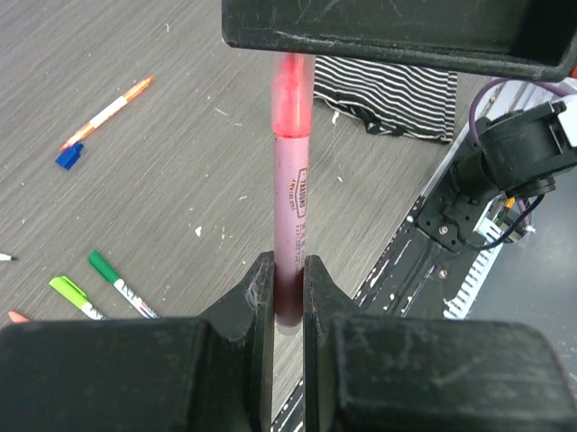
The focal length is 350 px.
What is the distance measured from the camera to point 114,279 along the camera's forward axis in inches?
14.54

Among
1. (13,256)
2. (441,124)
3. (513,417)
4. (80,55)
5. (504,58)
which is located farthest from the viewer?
(441,124)

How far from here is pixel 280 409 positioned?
376 mm

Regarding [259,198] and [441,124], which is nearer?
[259,198]

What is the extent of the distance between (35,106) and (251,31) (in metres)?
0.44

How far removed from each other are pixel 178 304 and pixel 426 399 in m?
0.38

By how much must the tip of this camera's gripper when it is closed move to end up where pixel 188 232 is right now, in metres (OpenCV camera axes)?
(-0.111, 0.000, 0.252)

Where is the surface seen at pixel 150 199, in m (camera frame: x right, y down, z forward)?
(-0.158, -0.021, 0.402)

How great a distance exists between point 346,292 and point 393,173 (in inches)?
6.60

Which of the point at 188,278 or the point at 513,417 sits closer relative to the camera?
the point at 513,417

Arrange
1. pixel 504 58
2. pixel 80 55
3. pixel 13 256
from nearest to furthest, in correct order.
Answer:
pixel 504 58
pixel 13 256
pixel 80 55

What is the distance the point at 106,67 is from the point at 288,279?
0.43m

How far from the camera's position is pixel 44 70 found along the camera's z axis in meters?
0.41

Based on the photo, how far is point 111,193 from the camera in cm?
39.6

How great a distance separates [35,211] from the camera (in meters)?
0.38

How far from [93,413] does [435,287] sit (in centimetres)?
45.4

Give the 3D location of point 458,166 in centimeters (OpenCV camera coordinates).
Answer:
(21.7, -6.5, 44.9)

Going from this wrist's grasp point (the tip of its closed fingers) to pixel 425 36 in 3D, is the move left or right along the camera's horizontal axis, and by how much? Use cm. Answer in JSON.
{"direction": "right", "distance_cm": 3.4}

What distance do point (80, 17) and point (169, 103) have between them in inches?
6.24

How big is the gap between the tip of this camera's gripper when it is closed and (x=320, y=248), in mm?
278

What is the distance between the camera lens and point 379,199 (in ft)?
1.48

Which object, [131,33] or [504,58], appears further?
[131,33]

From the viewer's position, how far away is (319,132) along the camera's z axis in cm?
45.7

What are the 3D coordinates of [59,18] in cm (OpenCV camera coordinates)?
(-28.4, -24.7, 43.2)

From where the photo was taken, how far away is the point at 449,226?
0.45 metres

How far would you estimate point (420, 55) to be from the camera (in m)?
0.08

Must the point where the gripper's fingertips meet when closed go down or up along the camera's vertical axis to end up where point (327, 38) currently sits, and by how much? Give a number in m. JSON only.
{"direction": "up", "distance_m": 0.058}
